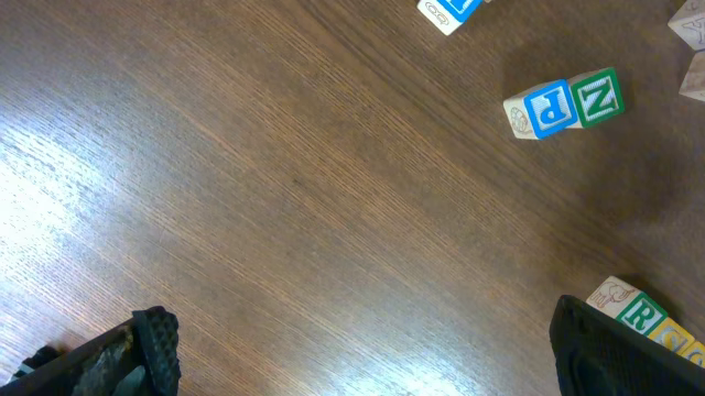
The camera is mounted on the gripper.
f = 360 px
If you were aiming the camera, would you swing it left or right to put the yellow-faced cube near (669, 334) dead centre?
right
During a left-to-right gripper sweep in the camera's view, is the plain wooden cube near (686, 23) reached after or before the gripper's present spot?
after
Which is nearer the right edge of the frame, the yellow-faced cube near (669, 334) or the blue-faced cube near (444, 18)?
the yellow-faced cube
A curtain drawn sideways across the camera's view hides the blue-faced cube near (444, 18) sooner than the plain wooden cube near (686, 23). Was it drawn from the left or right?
left
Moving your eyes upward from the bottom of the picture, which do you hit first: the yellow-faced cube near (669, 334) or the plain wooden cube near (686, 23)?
the yellow-faced cube
